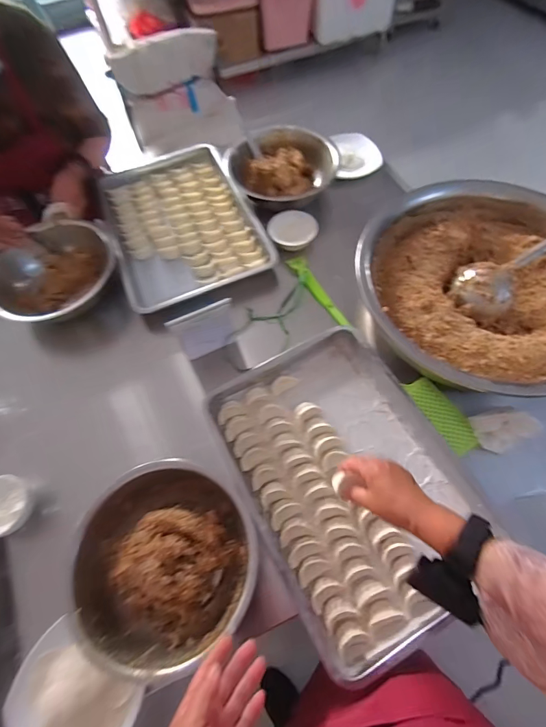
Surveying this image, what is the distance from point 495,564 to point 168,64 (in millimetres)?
1598

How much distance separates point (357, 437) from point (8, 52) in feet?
3.692

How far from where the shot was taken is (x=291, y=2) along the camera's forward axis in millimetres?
2124

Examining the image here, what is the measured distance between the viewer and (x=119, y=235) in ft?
3.031

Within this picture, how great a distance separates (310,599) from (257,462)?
0.740 feet

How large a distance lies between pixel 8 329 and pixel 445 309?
981 mm

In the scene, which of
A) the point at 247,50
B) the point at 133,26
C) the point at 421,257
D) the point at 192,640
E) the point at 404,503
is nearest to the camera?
the point at 404,503

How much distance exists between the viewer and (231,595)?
570 mm

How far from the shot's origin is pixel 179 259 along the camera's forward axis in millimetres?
891

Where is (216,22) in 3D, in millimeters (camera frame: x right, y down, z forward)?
(-311, -1892, 2029)

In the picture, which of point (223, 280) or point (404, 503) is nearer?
point (404, 503)

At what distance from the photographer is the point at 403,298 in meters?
0.685

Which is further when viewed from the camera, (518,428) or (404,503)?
(518,428)

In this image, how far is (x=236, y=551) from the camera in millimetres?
590

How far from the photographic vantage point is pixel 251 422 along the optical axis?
69.5 centimetres

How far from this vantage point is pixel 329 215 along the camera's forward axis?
1061mm

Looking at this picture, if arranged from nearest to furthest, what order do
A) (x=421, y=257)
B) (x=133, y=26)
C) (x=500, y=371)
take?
(x=500, y=371) < (x=421, y=257) < (x=133, y=26)

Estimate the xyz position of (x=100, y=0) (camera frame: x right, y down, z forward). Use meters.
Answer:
(-0.900, -1.890, 1.907)

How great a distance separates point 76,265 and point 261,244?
1.479ft

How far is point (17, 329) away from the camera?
87.9 cm

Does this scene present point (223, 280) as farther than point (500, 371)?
Yes

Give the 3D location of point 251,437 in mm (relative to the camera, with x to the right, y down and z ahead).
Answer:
(-40, 137, 680)

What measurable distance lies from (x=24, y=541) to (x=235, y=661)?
1.629 feet
